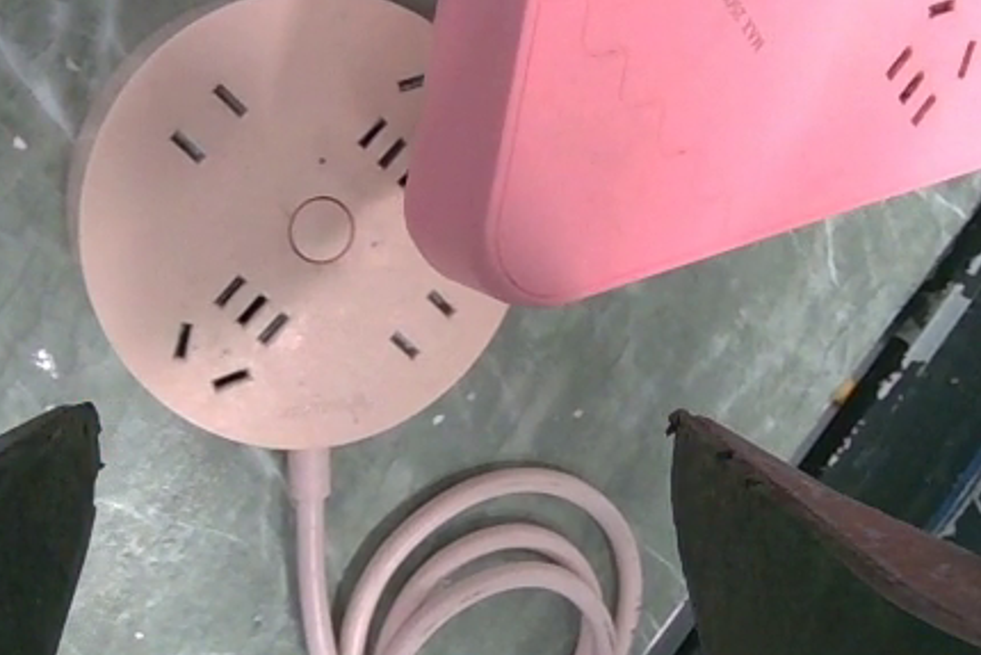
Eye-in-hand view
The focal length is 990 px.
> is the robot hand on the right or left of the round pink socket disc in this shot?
Right.
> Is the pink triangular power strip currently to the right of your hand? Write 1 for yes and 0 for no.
1
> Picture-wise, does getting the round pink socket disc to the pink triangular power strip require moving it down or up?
Up.
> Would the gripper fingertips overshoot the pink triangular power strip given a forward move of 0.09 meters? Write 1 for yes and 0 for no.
1
